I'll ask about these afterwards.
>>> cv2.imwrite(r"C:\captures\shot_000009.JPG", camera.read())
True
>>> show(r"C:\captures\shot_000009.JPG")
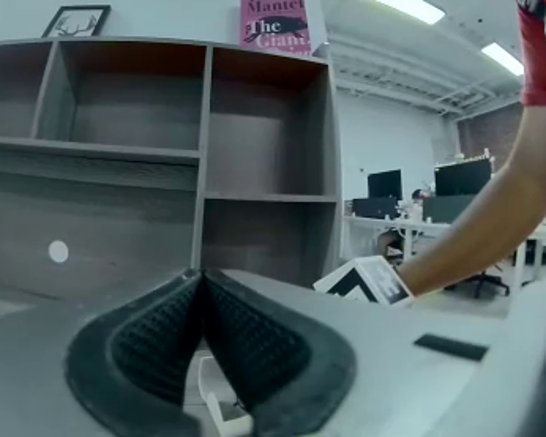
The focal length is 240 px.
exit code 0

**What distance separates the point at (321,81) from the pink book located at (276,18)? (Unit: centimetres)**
19.1 cm

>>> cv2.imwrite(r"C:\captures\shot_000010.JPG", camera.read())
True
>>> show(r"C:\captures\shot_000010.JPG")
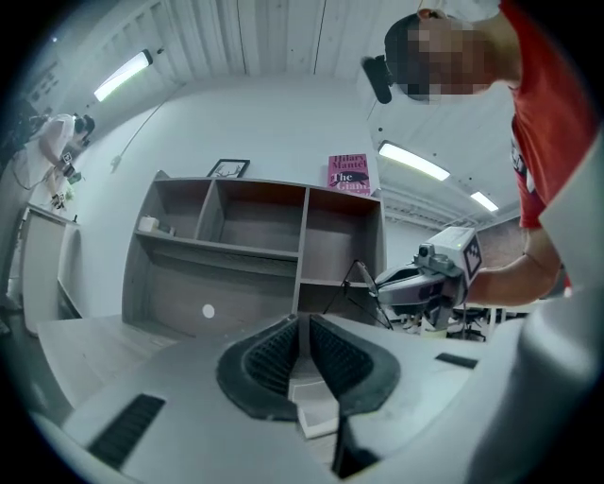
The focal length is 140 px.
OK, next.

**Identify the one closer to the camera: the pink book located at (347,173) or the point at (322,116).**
the pink book located at (347,173)

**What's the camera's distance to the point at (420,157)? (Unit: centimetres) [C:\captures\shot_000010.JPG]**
129.9 cm

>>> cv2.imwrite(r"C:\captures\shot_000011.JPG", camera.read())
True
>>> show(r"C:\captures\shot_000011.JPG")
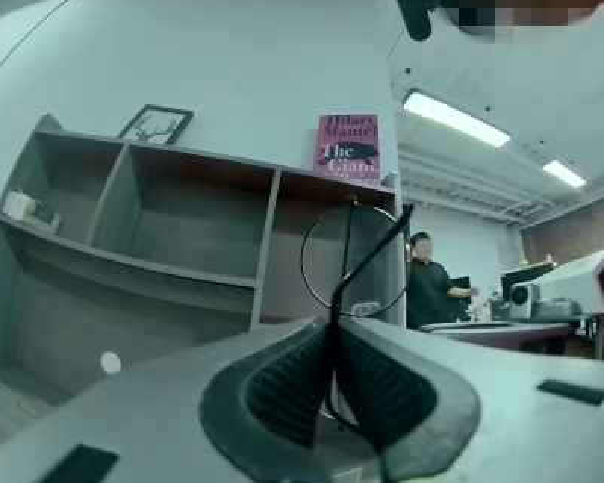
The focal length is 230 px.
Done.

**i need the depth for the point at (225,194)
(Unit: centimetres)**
51.3 cm

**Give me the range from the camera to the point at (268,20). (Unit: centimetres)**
71.2 cm

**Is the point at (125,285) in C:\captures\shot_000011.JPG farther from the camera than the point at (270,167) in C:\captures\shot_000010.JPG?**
no

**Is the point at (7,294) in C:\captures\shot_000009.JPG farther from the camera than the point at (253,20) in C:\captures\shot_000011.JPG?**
no

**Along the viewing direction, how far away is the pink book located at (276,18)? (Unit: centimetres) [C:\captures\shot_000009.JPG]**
43.7 cm

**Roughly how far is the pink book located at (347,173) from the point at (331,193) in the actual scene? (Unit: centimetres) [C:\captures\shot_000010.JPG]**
16.3 cm

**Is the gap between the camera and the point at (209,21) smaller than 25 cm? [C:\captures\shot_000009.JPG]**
no

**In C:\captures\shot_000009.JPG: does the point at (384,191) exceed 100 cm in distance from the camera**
yes

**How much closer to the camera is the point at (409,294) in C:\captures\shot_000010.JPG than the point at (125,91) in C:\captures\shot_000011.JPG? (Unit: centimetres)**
38.2 cm

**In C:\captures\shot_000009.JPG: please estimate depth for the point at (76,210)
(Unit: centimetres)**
39.9 cm

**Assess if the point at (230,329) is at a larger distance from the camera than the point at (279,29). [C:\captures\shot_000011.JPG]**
no

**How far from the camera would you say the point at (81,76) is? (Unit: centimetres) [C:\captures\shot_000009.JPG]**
34.6 cm

